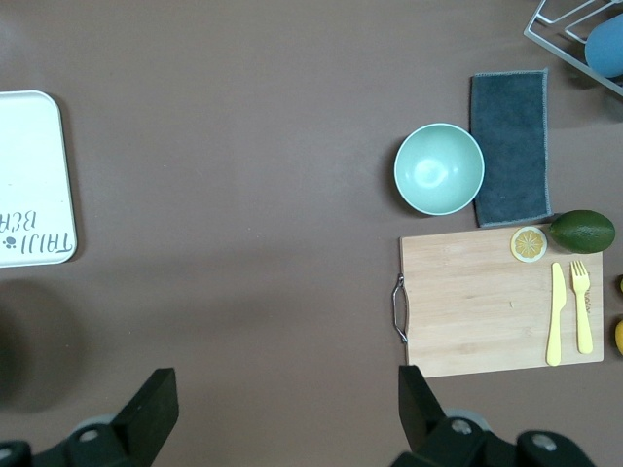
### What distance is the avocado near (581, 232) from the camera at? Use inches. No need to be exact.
21 inches.

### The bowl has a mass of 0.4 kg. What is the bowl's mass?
The bowl's mass is 0.4 kg.

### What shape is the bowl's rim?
The bowl's rim is round.

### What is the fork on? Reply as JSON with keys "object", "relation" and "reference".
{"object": "fork", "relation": "on", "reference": "cutting board"}

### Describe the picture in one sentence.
A gray-brown tabletop seen from above holds a wooden cutting board with a knife, a fork, a lemon slice and an avocado, along with a bowl, a dark cloth, a white tray and part of a rack.

